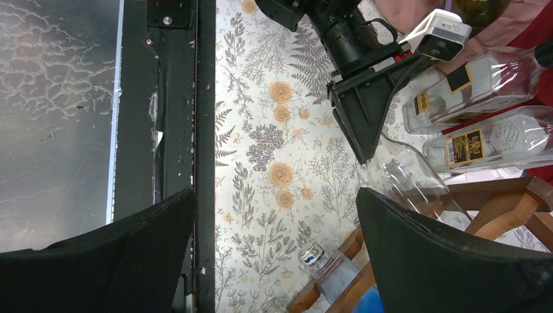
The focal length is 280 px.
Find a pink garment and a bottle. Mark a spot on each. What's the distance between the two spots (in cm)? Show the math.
Pink garment: pixel (403, 14), depth ≈ 53.6 cm
Bottle: pixel (492, 84), depth ≈ 34.3 cm
Offset in the image plane ≈ 18.7 cm
Depth offset = 53.6 - 34.3 = 19.3 cm
Distance = √(offset in the image plane² + depth offset²) = √(18.7² + 19.3²) = 26.9 cm
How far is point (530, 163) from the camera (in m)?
0.36
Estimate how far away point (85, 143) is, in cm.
44.2
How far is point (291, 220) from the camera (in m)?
0.47
